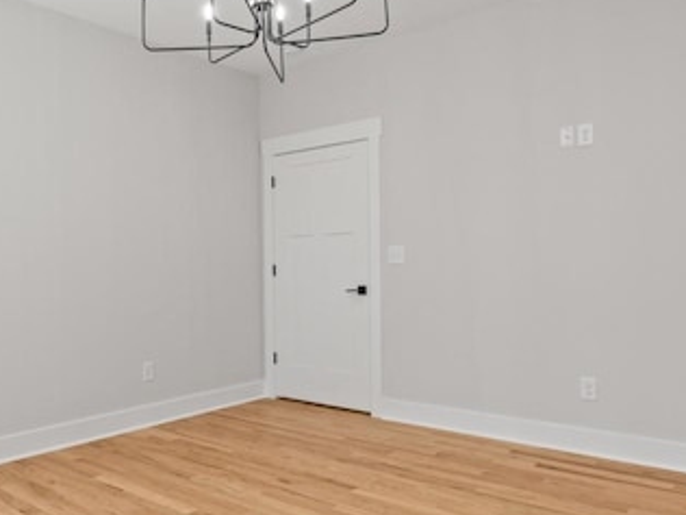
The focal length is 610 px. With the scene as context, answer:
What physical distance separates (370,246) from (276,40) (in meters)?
2.52

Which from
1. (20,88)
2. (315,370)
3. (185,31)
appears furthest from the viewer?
(315,370)

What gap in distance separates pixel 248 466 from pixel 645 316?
2.33m

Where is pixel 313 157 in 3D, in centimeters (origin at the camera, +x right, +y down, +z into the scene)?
(-27, -79, 490)

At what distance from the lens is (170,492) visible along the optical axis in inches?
114

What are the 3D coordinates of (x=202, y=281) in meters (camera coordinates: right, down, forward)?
(-1.10, 0.18, 4.59)

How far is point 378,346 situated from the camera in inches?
180

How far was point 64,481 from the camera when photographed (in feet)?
9.65

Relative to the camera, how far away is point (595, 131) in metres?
3.87

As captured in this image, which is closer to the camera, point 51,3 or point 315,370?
point 51,3

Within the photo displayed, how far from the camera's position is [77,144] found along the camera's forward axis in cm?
372

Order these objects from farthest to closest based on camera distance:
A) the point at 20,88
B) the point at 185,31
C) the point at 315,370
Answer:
the point at 315,370 > the point at 185,31 > the point at 20,88

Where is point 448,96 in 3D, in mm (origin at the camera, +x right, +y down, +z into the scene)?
(651, -1067, 4322)

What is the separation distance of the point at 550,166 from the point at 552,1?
97 centimetres

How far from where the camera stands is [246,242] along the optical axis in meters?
5.01

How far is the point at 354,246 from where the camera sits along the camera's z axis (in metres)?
4.71

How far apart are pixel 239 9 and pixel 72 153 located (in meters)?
1.40

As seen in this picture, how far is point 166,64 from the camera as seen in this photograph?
4.35m

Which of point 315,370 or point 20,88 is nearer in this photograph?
point 20,88

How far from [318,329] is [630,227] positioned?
2221 mm

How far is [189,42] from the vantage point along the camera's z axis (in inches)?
172

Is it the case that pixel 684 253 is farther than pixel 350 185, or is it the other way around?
pixel 350 185

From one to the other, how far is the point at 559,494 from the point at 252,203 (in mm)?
3083
